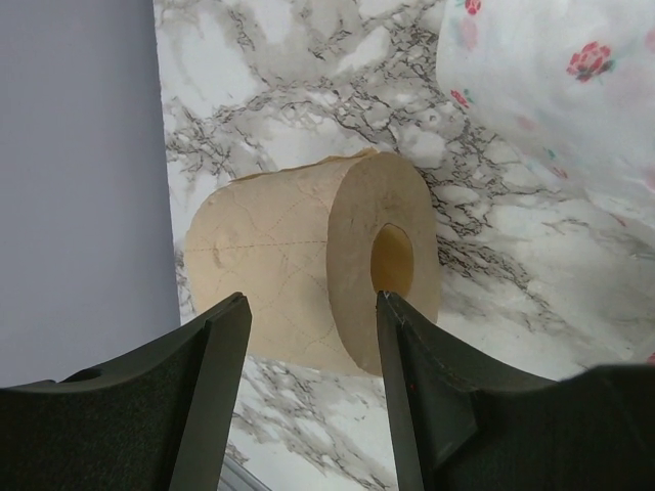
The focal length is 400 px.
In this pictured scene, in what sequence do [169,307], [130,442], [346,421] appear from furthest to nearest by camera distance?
[169,307]
[346,421]
[130,442]

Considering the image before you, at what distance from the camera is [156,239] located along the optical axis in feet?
1.516

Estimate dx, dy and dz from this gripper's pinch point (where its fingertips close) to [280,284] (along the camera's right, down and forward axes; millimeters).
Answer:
(-15, -4, 27)

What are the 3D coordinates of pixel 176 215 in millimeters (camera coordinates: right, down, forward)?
(-164, -38, 424)

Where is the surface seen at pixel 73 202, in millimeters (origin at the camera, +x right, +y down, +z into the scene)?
(-251, -48, 386)

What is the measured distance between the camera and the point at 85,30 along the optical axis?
363 millimetres

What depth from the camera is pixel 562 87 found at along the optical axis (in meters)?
0.108

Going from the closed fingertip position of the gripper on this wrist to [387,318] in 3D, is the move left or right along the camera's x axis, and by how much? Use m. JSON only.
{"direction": "right", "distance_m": 0.024}

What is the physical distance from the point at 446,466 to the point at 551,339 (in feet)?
0.571

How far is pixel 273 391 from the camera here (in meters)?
0.380

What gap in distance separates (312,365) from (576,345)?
0.136m

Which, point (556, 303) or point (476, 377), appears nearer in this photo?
point (476, 377)

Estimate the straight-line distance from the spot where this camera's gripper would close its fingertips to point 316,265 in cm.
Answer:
1.9

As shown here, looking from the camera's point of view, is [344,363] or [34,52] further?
[34,52]

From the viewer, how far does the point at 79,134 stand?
0.377 metres

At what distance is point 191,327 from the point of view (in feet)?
0.342

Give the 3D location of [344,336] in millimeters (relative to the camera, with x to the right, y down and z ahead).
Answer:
(5, 35, 164)

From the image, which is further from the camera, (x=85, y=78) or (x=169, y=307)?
(x=169, y=307)

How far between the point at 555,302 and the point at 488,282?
0.035m

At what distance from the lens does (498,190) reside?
21.2cm

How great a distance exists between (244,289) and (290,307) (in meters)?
0.030

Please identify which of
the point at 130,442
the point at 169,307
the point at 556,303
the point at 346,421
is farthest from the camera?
the point at 169,307

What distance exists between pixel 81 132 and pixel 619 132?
42.5 centimetres

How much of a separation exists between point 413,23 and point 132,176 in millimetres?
333

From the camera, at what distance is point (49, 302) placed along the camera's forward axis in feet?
1.275

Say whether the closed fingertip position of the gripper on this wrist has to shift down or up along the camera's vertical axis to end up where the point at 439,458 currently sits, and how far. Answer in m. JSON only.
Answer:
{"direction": "down", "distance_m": 0.016}

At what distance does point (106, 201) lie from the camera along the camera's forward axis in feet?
1.347
